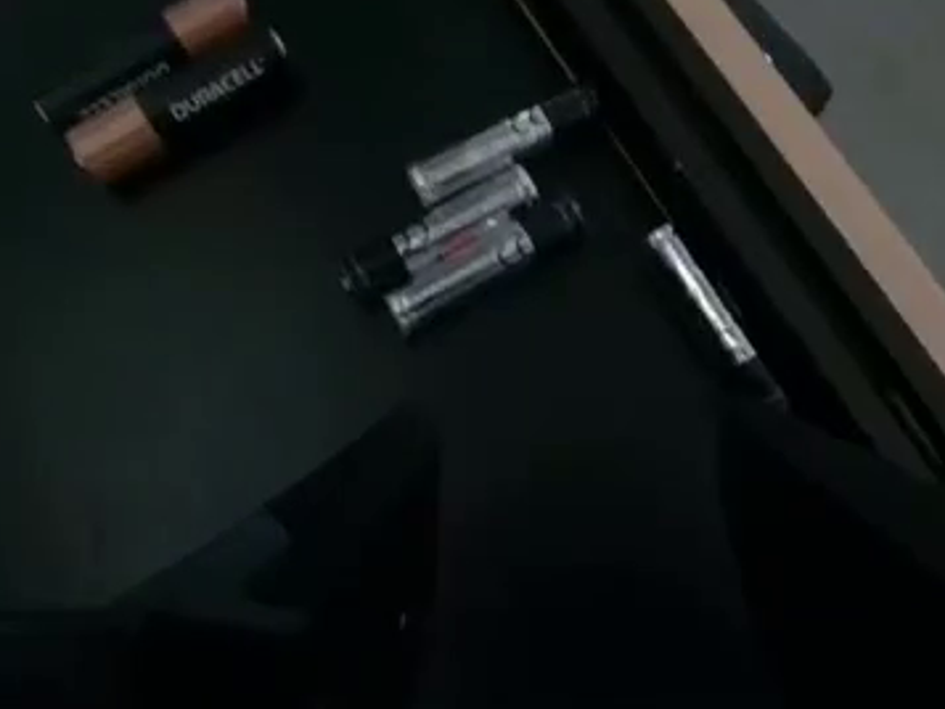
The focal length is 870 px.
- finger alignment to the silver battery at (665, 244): Right: 24 millimetres, up: 2 millimetres
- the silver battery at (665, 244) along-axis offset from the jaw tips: 71 millimetres
